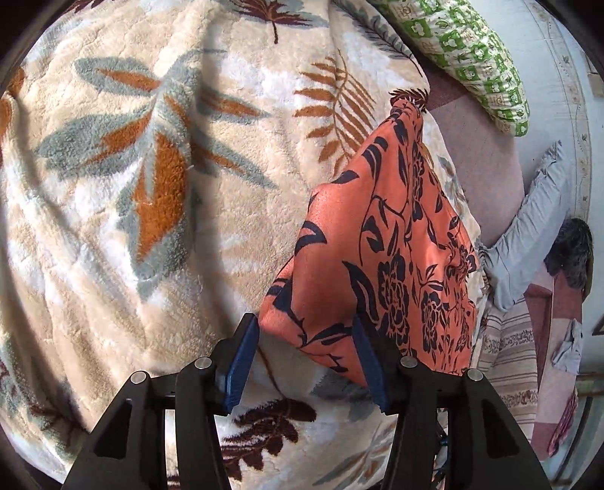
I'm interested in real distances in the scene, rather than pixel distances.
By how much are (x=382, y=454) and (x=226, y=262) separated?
0.266 m

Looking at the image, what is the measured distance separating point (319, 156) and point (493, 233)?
0.642 metres

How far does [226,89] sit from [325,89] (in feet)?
0.252

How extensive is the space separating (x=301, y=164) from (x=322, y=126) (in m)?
0.037

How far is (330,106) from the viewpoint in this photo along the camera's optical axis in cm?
14.0

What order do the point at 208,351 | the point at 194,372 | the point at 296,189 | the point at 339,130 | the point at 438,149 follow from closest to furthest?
1. the point at 194,372
2. the point at 208,351
3. the point at 296,189
4. the point at 339,130
5. the point at 438,149

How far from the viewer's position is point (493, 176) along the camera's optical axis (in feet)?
1.317

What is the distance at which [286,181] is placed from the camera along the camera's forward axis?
0.384 feet

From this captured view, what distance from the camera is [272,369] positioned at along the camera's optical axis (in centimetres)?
10.9

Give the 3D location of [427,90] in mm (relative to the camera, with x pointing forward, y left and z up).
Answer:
(245, -180, 244)

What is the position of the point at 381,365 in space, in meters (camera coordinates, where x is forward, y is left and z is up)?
(0.071, -0.026, -0.036)

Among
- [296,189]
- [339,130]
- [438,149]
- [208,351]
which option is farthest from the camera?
[438,149]

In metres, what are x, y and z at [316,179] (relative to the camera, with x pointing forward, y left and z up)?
(0.131, -0.007, 0.045)

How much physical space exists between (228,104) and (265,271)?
3.36 inches

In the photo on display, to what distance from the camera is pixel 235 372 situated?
6.9 cm

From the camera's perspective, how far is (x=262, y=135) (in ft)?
0.351

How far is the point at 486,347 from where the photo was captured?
1.962ft

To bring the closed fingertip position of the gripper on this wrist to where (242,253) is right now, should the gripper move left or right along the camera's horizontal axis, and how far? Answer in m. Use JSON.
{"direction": "left", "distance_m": 0.026}

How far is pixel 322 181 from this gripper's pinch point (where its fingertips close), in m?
0.081

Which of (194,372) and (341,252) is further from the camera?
(341,252)

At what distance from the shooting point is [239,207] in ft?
0.330

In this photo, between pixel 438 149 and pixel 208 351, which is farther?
pixel 438 149

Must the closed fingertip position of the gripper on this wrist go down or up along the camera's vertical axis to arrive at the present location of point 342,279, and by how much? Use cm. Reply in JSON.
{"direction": "up", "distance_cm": 2.5}

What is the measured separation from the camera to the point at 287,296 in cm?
9.8

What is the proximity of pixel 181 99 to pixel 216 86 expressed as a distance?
2.6 cm

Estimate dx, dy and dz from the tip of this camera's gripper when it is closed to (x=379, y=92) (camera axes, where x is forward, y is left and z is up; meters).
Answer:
(0.073, -0.082, 0.216)

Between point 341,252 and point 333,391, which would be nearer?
point 341,252
